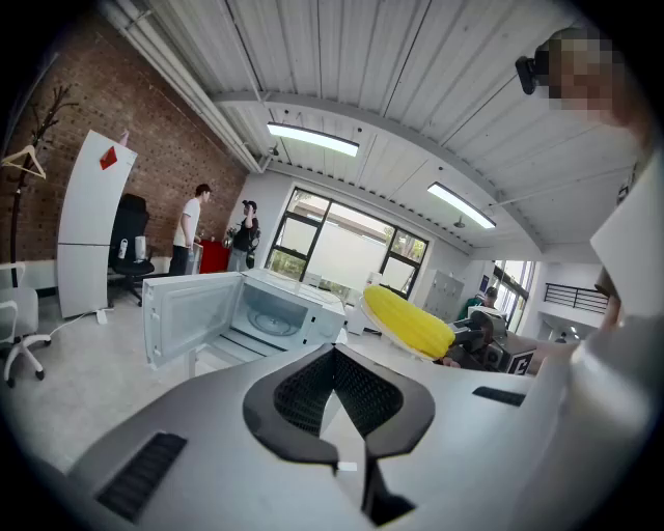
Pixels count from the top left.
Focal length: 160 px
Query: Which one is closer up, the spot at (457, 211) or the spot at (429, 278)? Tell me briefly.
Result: Closer: the spot at (457, 211)
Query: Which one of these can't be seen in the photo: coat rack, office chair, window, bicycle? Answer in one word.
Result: Bicycle
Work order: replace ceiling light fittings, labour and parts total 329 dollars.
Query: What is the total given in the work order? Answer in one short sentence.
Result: The total is 329 dollars.
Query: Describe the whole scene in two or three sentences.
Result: A wide-angle view shows a bright indoor room with a brick wall, large windows and a white ceiling with strip lights. A white microwave with its door open sits in front of the camera, next to a yellow corn cob. Several people are in the room, along with a coat rack and office chairs.
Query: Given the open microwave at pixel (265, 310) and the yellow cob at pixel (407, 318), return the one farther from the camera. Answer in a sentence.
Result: The open microwave is further.
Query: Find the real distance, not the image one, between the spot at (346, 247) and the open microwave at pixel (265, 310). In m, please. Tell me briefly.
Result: About 3.01 meters.
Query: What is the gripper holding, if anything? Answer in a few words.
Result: Nothing that can be seen.
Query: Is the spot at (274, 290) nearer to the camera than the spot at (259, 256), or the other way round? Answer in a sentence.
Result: The closer one is the spot at (274, 290).
